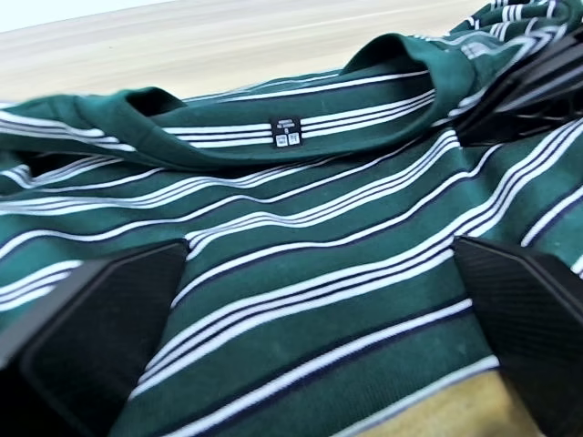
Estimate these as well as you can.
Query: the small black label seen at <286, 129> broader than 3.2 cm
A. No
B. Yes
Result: A.
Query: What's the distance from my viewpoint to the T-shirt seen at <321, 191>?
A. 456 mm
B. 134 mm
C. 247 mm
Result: B.
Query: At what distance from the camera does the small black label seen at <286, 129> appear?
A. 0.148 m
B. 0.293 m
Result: A.
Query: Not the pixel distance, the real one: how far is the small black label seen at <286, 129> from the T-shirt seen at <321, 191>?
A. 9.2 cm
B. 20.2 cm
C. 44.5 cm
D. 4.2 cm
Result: D.
